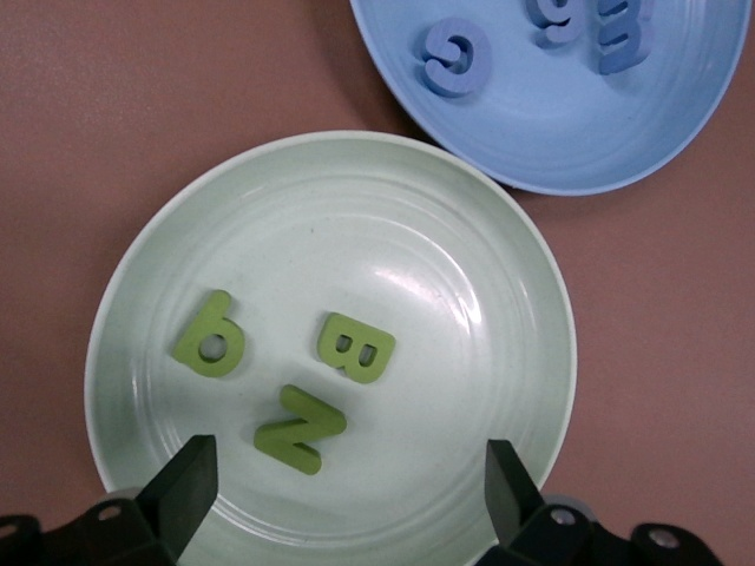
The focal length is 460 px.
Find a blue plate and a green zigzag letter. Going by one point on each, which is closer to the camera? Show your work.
Blue plate: at (551, 126), depth ≈ 21.8 cm
Green zigzag letter: at (281, 441), depth ≈ 19.1 cm
Compare the depths: 19.1 < 21.8
Closer to the camera: green zigzag letter
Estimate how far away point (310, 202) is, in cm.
19.0
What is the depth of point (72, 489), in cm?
18.2
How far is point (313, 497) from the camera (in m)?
0.204
